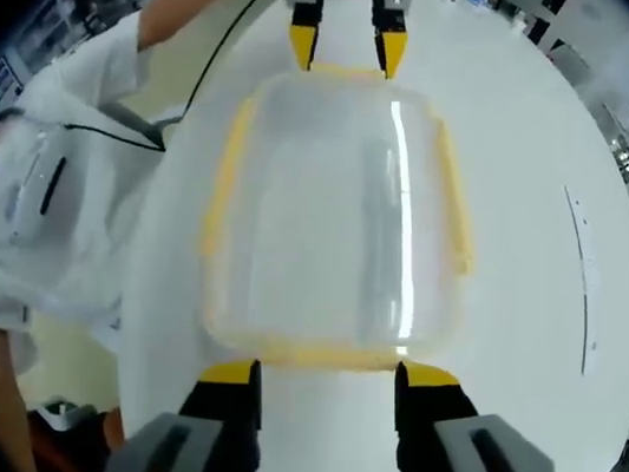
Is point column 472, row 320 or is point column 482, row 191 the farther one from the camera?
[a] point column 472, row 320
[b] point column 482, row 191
b
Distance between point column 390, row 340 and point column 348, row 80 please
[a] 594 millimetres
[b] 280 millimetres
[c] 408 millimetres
b
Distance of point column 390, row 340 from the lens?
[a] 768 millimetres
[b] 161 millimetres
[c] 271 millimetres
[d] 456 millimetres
b
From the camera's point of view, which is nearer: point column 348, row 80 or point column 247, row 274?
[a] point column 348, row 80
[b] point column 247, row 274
b
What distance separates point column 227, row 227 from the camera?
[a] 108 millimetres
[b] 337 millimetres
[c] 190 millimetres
c
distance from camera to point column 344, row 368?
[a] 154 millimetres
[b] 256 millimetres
a
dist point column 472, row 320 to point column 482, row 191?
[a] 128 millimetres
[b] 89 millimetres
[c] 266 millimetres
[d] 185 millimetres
a
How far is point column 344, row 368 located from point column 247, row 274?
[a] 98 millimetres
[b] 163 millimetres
a
